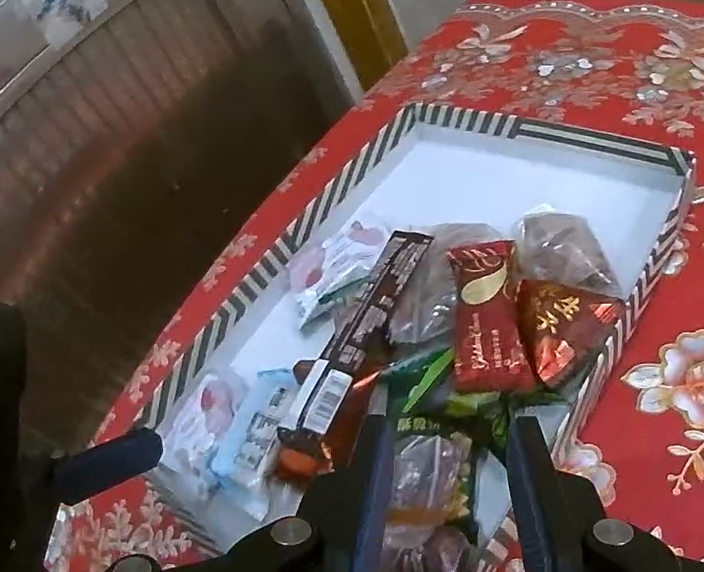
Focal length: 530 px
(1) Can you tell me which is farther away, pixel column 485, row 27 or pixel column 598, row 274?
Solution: Pixel column 485, row 27
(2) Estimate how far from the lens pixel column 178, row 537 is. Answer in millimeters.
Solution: Approximately 288 mm
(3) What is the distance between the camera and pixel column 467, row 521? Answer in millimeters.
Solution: Approximately 216 mm
